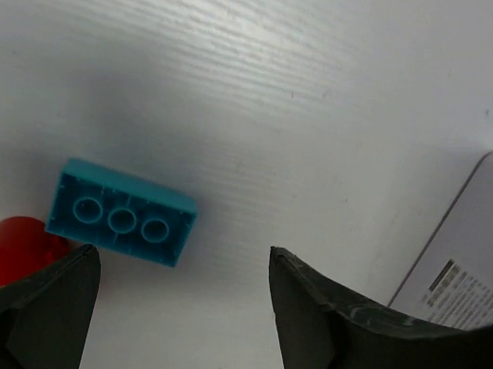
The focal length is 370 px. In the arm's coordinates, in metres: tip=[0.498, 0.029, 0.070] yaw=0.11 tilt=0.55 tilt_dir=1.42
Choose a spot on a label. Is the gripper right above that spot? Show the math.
Label: pixel (460, 267)
Going straight down, the gripper lands at: (174, 222)
Error right in the image ≈ 0.159 m
Error up in the image ≈ -0.034 m
Image right, in the arm's axes = (cos(yaw), sin(yaw)) = (cos(0.11), sin(0.11)) = (0.994, 0.110)
Image up, in the arm's axes = (-sin(yaw), cos(yaw)) = (-0.110, 0.994)
Move = error right × image right + error up × image up = 0.159 × (0.994, 0.110) + (-0.034) × (-0.110, 0.994) = (0.162, -0.016) m
Goal = tip + move = (0.498, 0.029) + (0.162, -0.016) = (0.660, 0.013) m
Length of the move = √(0.162² + (-0.016)²) = 0.163 m
Lined up (within 0.02 m)? 0.163 ≥ 0.02, so no
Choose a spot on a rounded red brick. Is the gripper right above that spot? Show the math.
Rounded red brick: pixel (4, 259)
Going straight down, the gripper lands at: (174, 222)
Error right in the image ≈ -0.077 m
Error up in the image ≈ -0.009 m
Image right, in the arm's axes = (cos(yaw), sin(yaw)) = (cos(0.11), sin(0.11)) = (0.994, 0.110)
Image up, in the arm's axes = (-sin(yaw), cos(yaw)) = (-0.110, 0.994)
Move = error right × image right + error up × image up = -0.077 × (0.994, 0.110) + (-0.009) × (-0.110, 0.994) = (-0.076, -0.017) m
Goal = tip + move = (0.498, 0.029) + (-0.076, -0.017) = (0.422, 0.012) m
Length of the move = √((-0.076)² + (-0.017)²) = 0.078 m
Lined up (within 0.02 m)? 0.078 ≥ 0.02, so no
